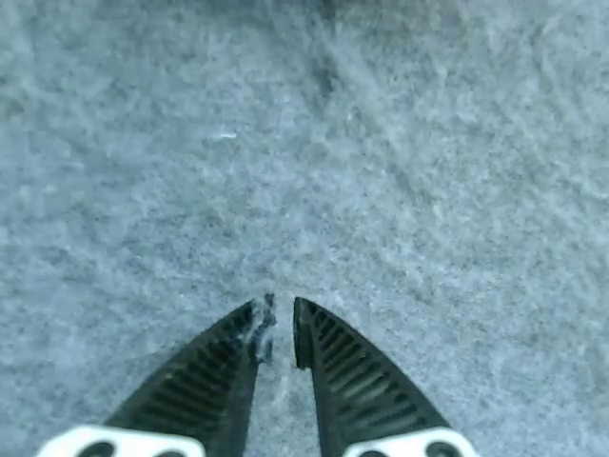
What distance is point x=49, y=380 from the camera at in inches? Format: JSON
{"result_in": 4.7}
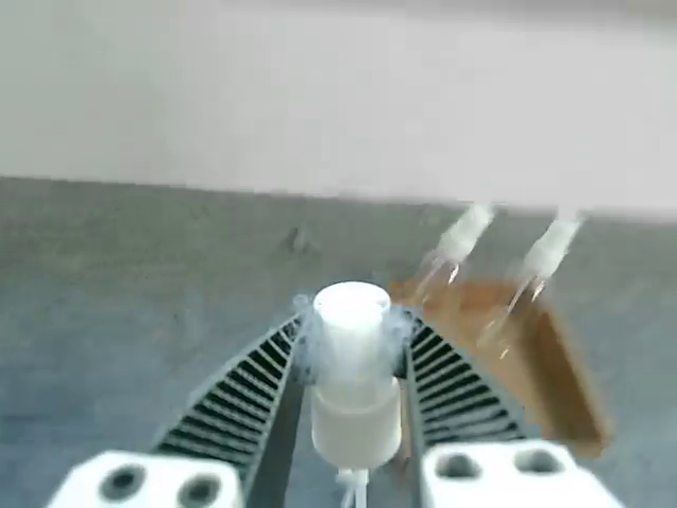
What distance is point x=568, y=98 from the camera at in inches? Format: JSON
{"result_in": 19.1}
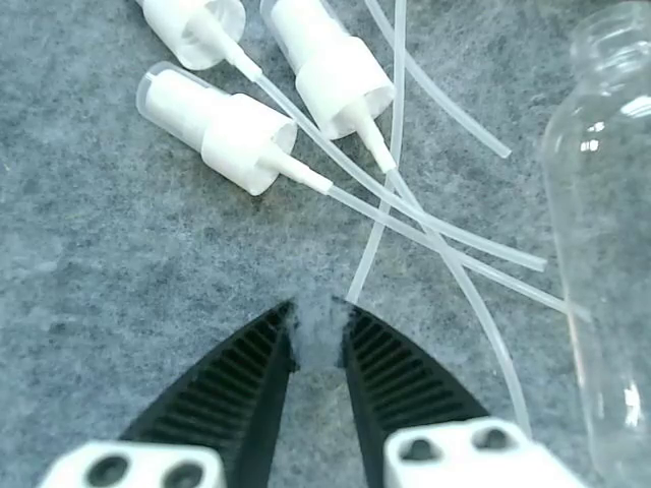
What distance is point x=117, y=75 from the camera at in inches? Format: JSON
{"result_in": 5.6}
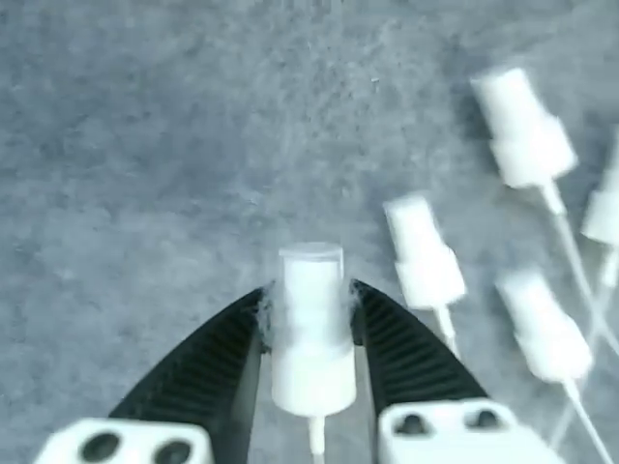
What distance is point x=545, y=436 from the camera at in inches? Format: JSON
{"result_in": 7.5}
